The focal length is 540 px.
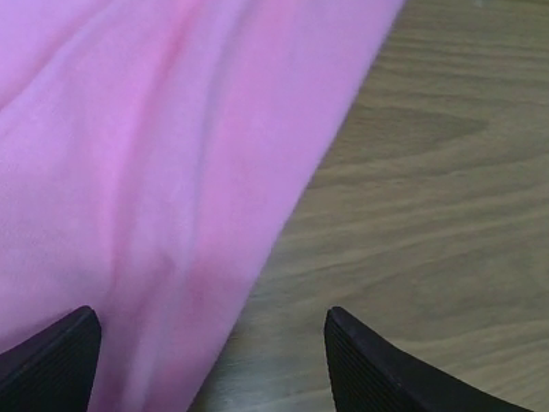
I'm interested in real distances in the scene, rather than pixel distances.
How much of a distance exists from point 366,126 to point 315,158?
3.2 cm

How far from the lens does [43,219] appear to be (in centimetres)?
13.5

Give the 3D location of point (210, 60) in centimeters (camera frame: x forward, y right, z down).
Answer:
(16.9, -2.0, -4.4)

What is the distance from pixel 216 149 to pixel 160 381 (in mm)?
71

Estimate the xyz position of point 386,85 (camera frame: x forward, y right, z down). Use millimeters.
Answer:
(214, 42, -46)

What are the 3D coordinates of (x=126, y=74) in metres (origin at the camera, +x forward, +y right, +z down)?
(0.157, -0.043, -0.038)

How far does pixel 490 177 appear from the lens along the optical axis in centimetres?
23.4

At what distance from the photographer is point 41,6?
14.7cm

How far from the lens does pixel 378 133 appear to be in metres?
0.208

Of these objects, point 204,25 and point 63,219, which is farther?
point 204,25

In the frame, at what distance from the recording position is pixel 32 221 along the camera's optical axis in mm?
134

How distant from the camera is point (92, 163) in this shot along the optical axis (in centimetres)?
14.6

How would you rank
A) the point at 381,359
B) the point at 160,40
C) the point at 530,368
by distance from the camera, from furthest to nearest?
the point at 530,368 → the point at 160,40 → the point at 381,359

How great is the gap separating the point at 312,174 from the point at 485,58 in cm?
10.9

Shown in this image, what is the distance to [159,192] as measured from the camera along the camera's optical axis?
0.499 feet

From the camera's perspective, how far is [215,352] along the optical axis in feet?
0.524

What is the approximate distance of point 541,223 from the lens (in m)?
0.246

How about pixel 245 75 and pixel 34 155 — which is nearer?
pixel 34 155

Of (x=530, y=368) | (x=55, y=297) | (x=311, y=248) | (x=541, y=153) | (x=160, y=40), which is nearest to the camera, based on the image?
(x=55, y=297)

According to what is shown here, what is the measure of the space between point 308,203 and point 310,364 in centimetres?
5.5

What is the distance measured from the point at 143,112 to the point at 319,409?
0.368ft

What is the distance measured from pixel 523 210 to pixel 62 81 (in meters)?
0.195

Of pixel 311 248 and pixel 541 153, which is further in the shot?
pixel 541 153
